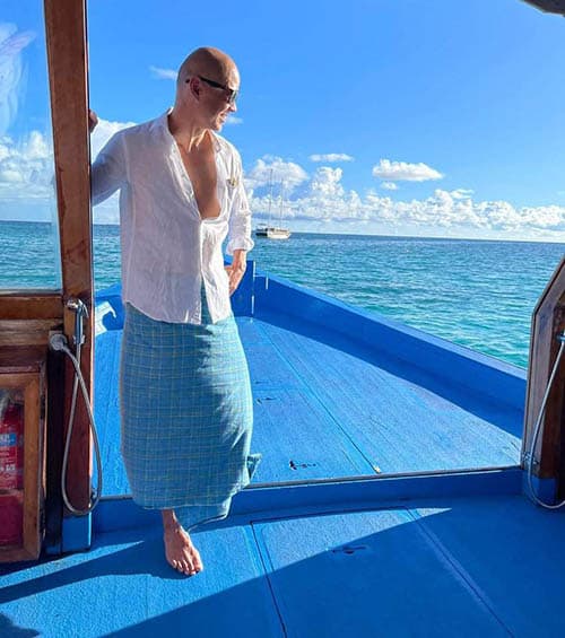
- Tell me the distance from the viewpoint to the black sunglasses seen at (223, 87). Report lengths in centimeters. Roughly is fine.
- 234 centimeters
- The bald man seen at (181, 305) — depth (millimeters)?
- 2427 millimeters
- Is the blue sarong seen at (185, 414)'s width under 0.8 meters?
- yes
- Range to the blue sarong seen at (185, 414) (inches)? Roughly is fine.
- 99 inches
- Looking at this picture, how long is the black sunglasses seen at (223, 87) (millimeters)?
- 163 millimeters
